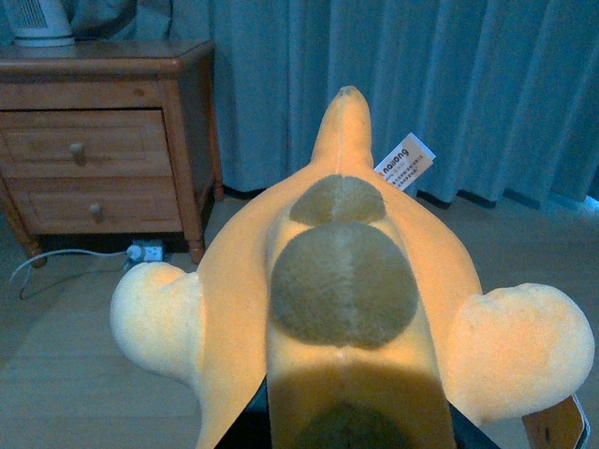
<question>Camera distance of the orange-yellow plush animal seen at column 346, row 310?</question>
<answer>The camera is 0.064 m from the orange-yellow plush animal seen at column 346, row 310.</answer>
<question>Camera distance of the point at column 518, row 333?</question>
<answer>The camera is 0.114 m from the point at column 518, row 333.</answer>
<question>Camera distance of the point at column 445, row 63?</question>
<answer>The camera is 1.017 m from the point at column 445, row 63.</answer>
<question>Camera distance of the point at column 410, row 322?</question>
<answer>The camera is 0.069 m from the point at column 410, row 322.</answer>
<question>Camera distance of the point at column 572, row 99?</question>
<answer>The camera is 1.001 m from the point at column 572, row 99.</answer>
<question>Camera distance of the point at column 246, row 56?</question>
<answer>The camera is 1.057 m from the point at column 246, row 56.</answer>
